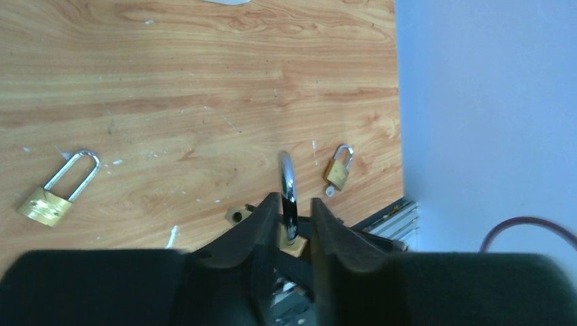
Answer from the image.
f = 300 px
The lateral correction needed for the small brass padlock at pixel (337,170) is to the right.
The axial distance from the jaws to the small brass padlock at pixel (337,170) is 0.246 m.
